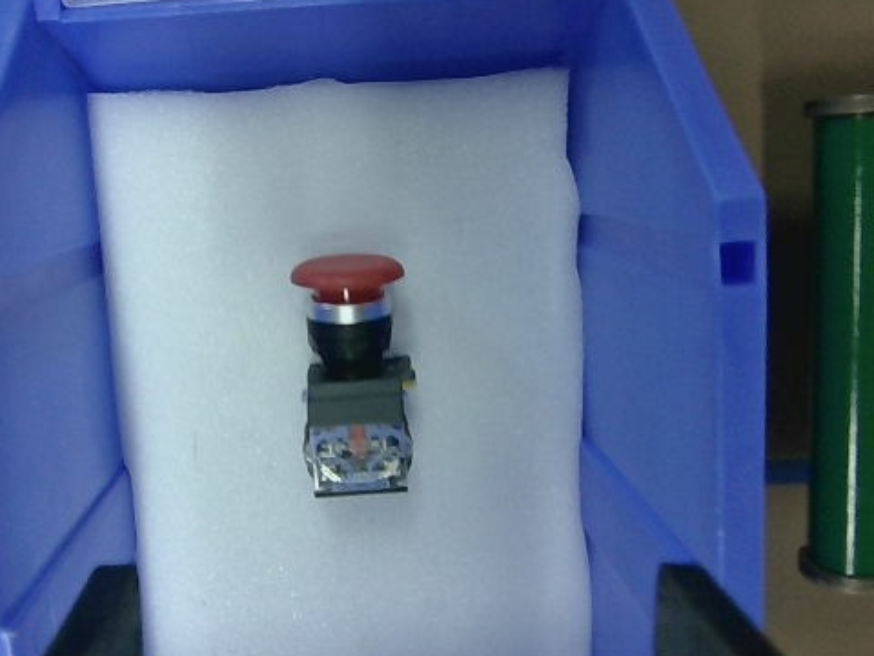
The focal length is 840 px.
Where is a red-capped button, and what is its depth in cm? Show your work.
Location: (337, 277)
Opposite edges: (290, 278), (399, 278)
Size in pixels = 399 - 290 = 109 px
Physical size ≈ 3.6 cm
Distance from the camera = focal length · physical size / size in pixels = 840 · 3.6 / 109 = 27.7 cm
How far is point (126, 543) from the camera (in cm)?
30.9
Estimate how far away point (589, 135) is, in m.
0.283
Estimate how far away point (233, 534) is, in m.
0.320
